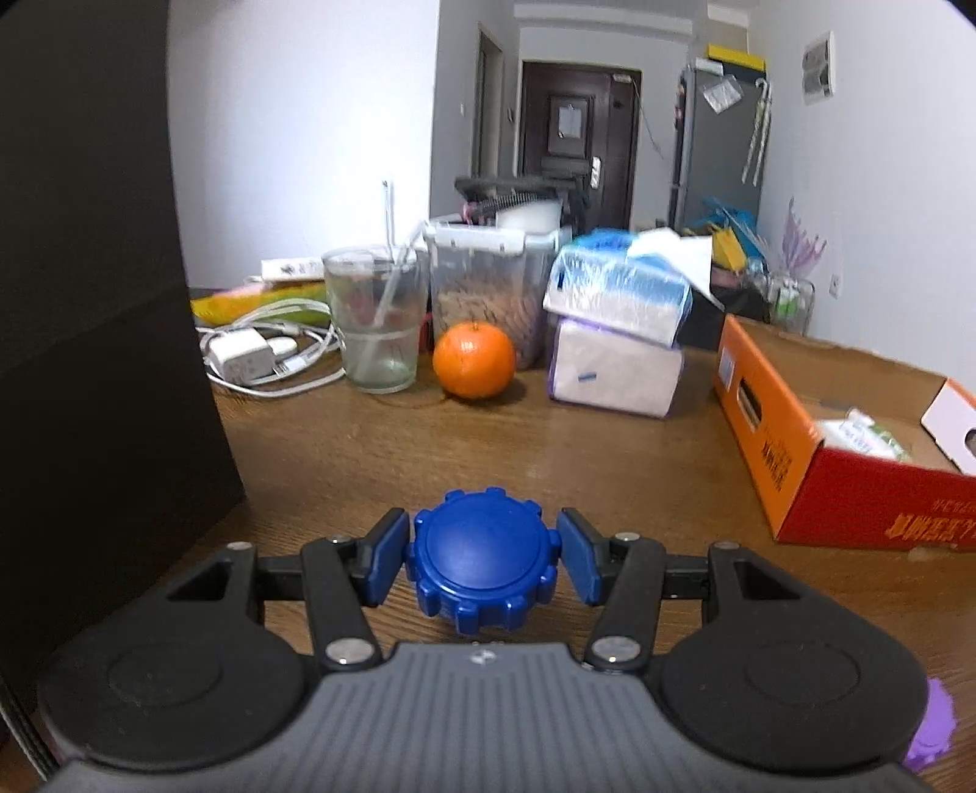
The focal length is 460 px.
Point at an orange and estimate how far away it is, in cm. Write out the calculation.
Position in the image: (476, 354)
Edge pixels: (432, 360), (515, 360)
Span in pixels = 515 - 432 = 83 px
Real span: about 6.4 cm
Depth = focal length * real span / span in pixels = 460 * 6.4 / 83 = 35.5 cm
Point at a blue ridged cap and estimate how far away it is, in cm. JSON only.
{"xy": [482, 554], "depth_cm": 13.0}
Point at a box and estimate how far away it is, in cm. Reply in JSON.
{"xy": [778, 381], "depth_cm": 25.5}
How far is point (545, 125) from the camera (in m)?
3.941
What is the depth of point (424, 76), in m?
2.073
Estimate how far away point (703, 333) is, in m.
1.360
